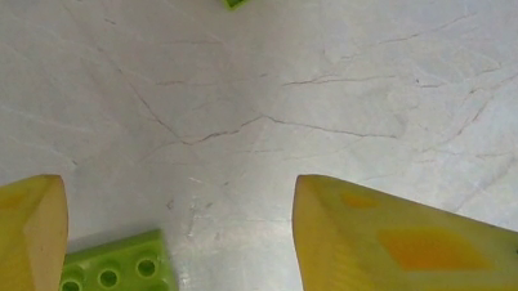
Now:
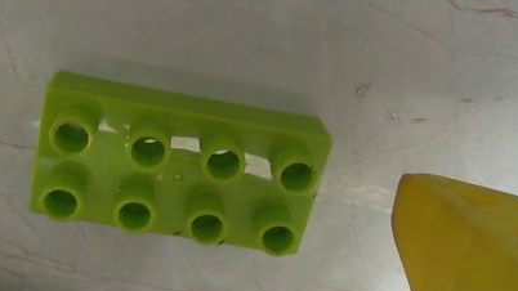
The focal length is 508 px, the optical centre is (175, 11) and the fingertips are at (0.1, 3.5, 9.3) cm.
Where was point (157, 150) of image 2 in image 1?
[78, 285]
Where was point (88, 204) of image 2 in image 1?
out of view
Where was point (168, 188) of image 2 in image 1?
out of view
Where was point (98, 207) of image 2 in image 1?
out of view
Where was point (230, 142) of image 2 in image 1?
[109, 265]
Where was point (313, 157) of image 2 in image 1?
[156, 253]
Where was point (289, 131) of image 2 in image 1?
[142, 244]
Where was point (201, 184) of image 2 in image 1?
out of view
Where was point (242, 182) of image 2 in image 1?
[129, 281]
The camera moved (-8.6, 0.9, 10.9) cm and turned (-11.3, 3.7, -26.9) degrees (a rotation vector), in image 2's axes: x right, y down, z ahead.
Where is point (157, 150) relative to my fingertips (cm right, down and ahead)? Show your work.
In image 1: (78, 285)
Lens distortion: small
Corrected for the turn = (78, 285) rotated by (11.3, -3.7, 26.9) degrees = (-34, 99)
Shift in x = -34 - 157 = -191 px
Pixels from centre = -34 - 175 = -209 px
Depth = (focal length * move right - pixels from centre * move ahead) / shift = (508 * (-8.6) - (-209) * 10.9) / (-191) = (-4368.8 - (-2278.1)) / (-191) = -2090.7 / (-191) = 10.9 cm
Right of the camera = (x - centre x) * depth / focal length = (157 - 175) * 10.9 / 508 = -0.4 cm
Down from the camera = (y - centre y) * depth / focal length = (150 - 11) * 10.9 / 508 = 3.0 cm
From the fingertips = (right, down, depth) - fingertips = (-0.4, 3.0, 10.9) - (0.1, 3.5, 9.3) = (-0.5, -0.5, 1.6) cm
Between the fingers? no
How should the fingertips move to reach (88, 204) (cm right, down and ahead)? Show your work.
In image 1: out of view, so can't triangulate
Depth: about 11.2 cm
Right of the camera = (x - centre x) * depth / focal length = (88 - 175) * 11.2 / 508 = -1.9 cm
Down from the camera = (y - centre y) * depth / focal length = (204 - 11) * 11.2 / 508 = 4.3 cm
From the fingertips = (right, down, depth) - fingertips = (-1.9, 4.3, 11.2) - (0.1, 3.5, 9.3) = (-2.0, 0.8, 1.9) cm
Between the fingers? maybe
